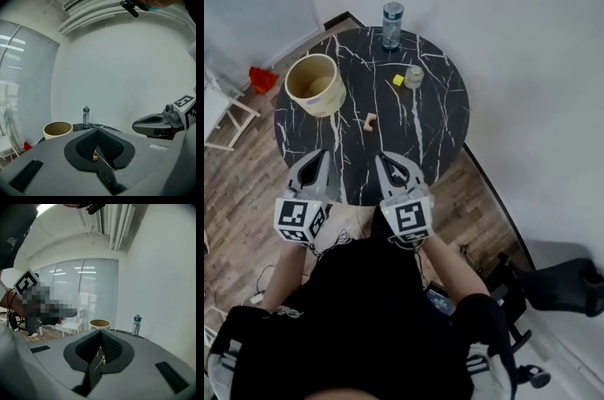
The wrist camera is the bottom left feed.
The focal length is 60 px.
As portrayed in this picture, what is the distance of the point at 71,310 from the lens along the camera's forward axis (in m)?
0.154

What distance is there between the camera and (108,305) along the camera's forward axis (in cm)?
150.3

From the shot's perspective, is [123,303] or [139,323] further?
[123,303]

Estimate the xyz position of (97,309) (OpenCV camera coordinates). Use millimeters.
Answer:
(-17, 200, 1543)

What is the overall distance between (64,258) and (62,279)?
814mm

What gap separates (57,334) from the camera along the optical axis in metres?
1.452

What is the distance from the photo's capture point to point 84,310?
5.211ft

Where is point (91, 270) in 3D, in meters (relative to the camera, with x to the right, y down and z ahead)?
(-0.202, -0.904, 1.560)

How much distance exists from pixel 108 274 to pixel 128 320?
4.180 feet

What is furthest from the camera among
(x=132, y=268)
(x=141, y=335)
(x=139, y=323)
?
(x=132, y=268)

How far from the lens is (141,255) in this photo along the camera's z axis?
729 millimetres

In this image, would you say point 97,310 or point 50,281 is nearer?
point 97,310

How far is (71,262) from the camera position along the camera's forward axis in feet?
5.352

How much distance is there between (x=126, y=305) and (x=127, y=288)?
0.441 m

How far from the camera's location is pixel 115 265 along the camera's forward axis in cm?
147.3

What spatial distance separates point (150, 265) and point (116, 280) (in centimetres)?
95.4

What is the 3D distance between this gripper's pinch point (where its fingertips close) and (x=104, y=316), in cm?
146.4

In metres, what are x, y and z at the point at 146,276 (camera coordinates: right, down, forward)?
(0.727, -0.384, 0.659)

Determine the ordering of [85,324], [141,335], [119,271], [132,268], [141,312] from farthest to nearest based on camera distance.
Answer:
1. [85,324]
2. [119,271]
3. [132,268]
4. [141,312]
5. [141,335]

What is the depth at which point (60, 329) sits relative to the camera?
1683 millimetres

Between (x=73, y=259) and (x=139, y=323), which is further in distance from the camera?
(x=73, y=259)

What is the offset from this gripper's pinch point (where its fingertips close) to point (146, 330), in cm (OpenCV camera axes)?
(64.0, 33.2, 48.3)

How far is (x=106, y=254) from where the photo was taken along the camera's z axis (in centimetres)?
146.7

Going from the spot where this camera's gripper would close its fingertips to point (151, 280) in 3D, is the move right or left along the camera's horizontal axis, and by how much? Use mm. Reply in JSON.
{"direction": "right", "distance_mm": 708}

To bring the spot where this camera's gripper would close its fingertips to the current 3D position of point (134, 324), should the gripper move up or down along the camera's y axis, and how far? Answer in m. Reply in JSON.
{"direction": "down", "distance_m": 0.171}

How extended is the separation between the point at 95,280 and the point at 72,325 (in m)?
1.334

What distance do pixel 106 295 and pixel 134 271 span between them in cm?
87.5
